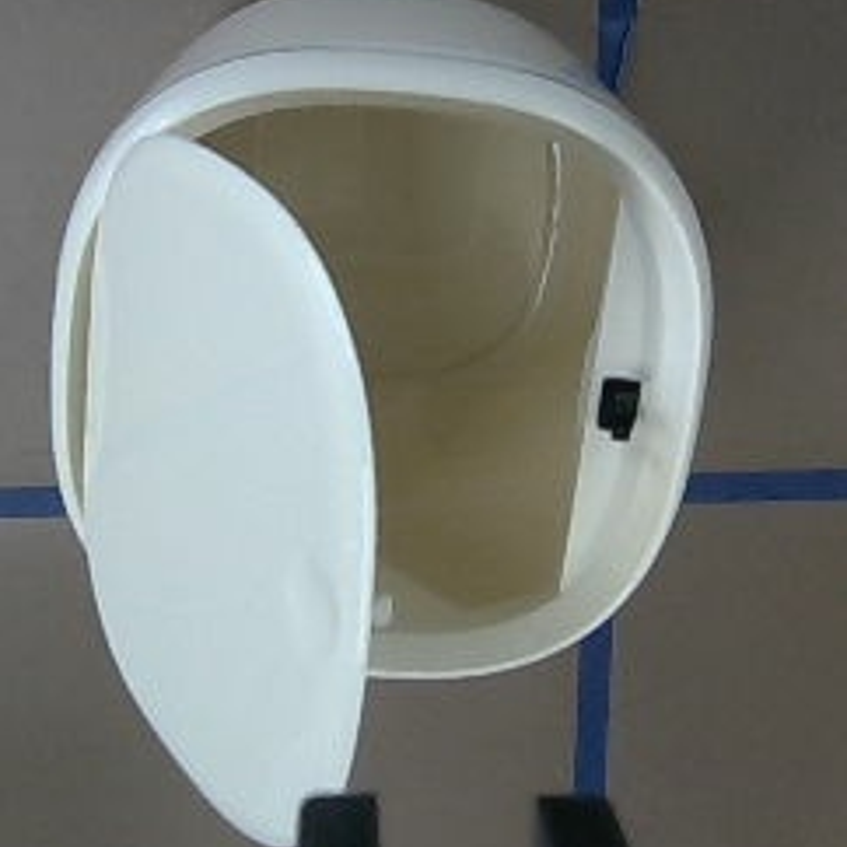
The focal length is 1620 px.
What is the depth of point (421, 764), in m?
0.508
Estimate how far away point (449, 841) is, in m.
0.518
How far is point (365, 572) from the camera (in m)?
0.229
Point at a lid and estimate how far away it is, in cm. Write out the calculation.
Pixel: (225, 453)
Edge pixels: (227, 162), (227, 813)
Size in pixels = 813 - 162 = 651 px
Real size ≈ 11.1 cm
Depth = focal length * real size / size in pixels = 1620 * 11.1 / 651 = 27.6 cm
